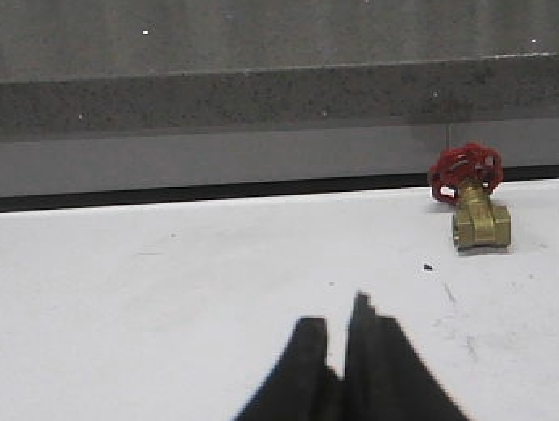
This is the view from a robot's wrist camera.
- If I'm looking through this camera, how far away is the spot at pixel [92, 186]?
(A) 35.9 cm (B) 58.7 cm (C) 21.9 cm (D) 96.2 cm
- (B) 58.7 cm
- Taking depth into account, what's the distance between the spot at pixel [443, 34] and the spot at pixel [92, 186]?
(A) 52.3 cm (B) 28.5 cm (C) 176.5 cm (D) 96.1 cm
- (B) 28.5 cm
- depth from camera for the spot at pixel [245, 247]
(A) 23.7 cm (B) 112.5 cm (C) 244.9 cm (D) 51.7 cm
- (D) 51.7 cm
- The spot at pixel [142, 173] — depth?
(A) 107.5 cm (B) 31.5 cm (C) 58.2 cm
- (C) 58.2 cm
- Looking at this photo, what's the depth of the spot at pixel [447, 304]?
(A) 25.7 cm (B) 44.2 cm (C) 76.0 cm (D) 130.7 cm
- (B) 44.2 cm
- Can you tell if the spot at pixel [405, 102] is more than 90 cm away from the camera?
(A) Yes (B) No
- (B) No
